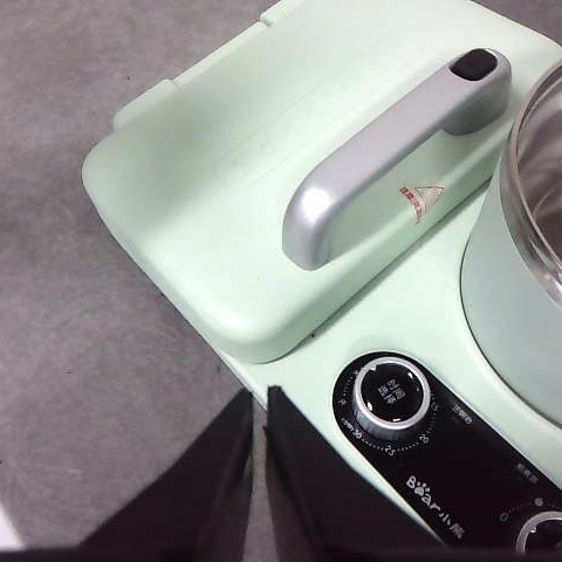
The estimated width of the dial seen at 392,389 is 1.3 inches.
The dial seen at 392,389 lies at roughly 9.1 inches from the camera.
